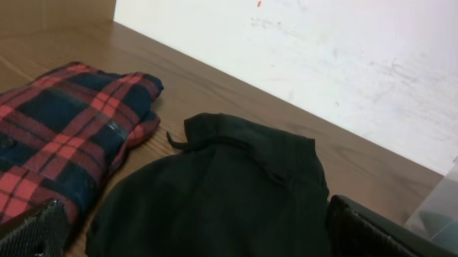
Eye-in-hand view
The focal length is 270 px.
What's the distance from the claw tips to the teal garment seen at x=223, y=205?
A) 263 mm B) 166 mm C) 417 mm
B)
Is the red plaid shirt seen at x=33, y=149 on the left or right of the gripper as seen in the photo?
A) right B) left
B)
Distance from the jaw tips to the red plaid shirt seen at x=33, y=149 along the approach axis?
A) 254 mm B) 129 mm
B)
